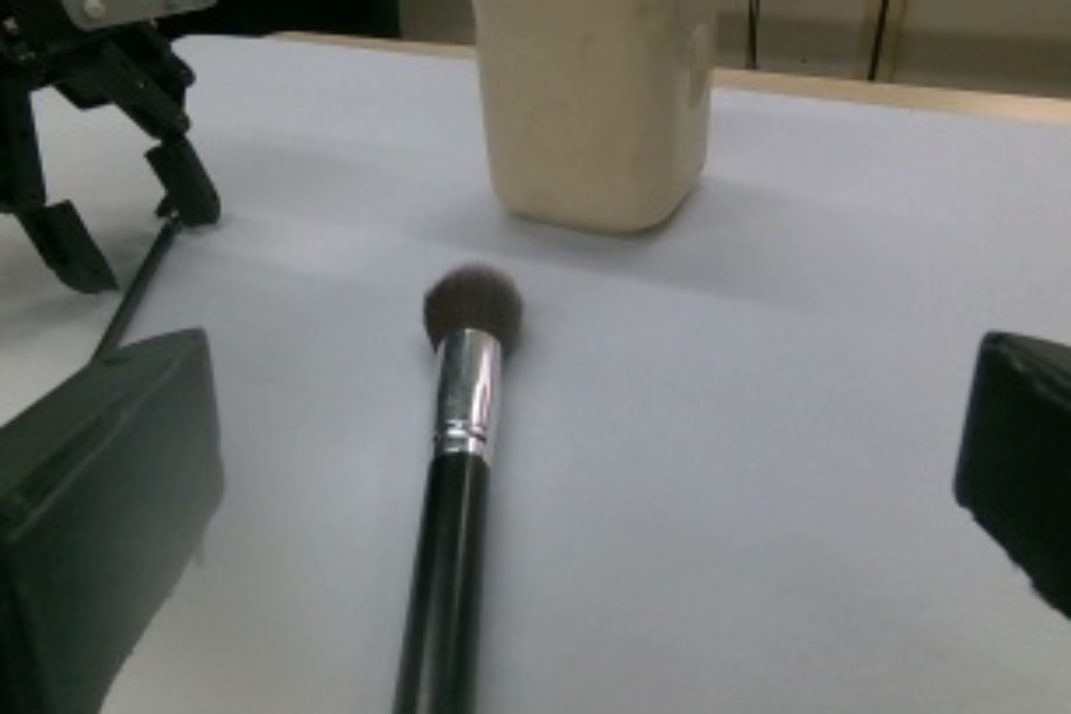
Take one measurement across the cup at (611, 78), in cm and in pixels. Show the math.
Actual size ≈ 9.2 cm
Opposite edges: (481, 78), (708, 78)
Size in the image = 708 - 481 = 227 px
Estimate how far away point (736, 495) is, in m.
0.20
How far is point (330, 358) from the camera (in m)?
0.26
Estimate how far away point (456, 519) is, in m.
0.18
